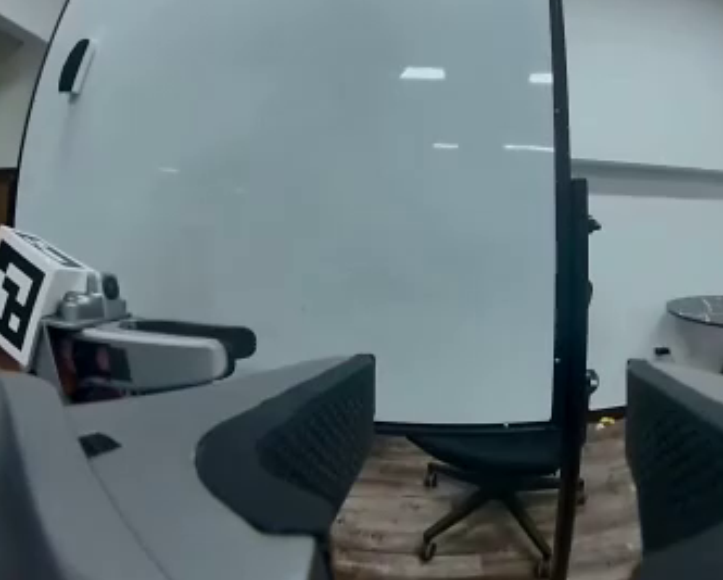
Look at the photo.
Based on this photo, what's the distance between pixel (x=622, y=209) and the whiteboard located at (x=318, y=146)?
175.0 cm

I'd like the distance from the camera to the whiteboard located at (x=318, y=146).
39.9 cm

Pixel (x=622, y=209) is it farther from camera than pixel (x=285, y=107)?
yep

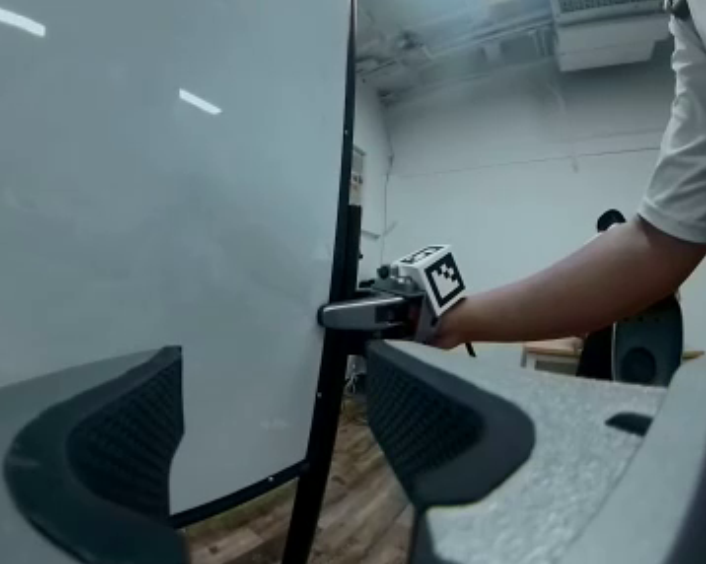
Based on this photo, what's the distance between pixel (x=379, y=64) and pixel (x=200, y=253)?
327.3 cm

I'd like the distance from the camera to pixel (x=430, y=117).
314.2 cm

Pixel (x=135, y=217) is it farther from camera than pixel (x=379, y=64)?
nope

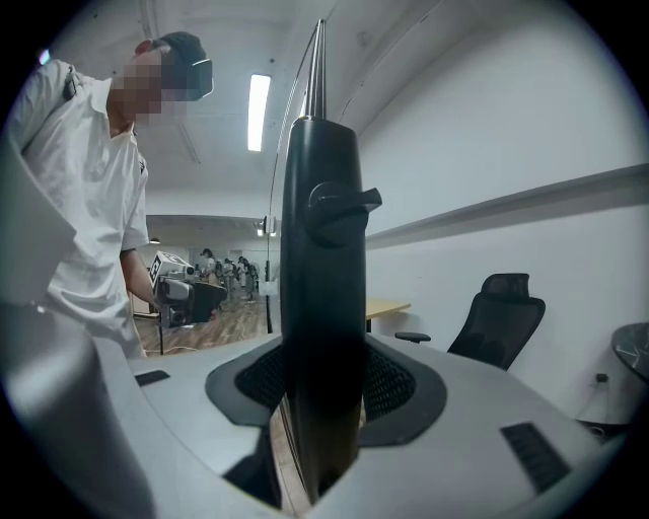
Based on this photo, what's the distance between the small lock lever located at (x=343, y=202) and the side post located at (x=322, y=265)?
3.6 cm

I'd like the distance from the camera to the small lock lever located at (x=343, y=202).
7.9 cm

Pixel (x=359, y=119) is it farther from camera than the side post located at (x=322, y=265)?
yep

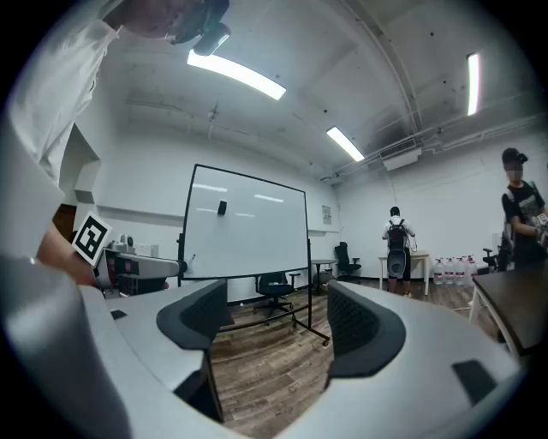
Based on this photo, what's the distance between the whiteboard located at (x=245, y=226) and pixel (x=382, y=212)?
402.0 cm

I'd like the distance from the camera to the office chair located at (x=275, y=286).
196.0 cm

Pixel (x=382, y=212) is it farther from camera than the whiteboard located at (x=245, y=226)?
yep

